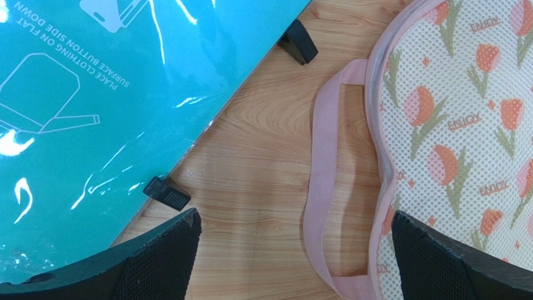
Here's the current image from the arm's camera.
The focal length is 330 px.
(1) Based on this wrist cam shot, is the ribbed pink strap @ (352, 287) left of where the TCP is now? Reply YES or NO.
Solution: NO
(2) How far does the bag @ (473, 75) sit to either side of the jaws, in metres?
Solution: right by 0.132 m
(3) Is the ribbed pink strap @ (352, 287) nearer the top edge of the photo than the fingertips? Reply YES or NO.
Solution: NO
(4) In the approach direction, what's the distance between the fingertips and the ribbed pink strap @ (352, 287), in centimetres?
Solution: 2.3 cm
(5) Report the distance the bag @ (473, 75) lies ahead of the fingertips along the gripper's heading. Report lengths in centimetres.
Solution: 13.4 cm
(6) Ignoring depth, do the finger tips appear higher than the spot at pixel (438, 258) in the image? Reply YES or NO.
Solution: YES
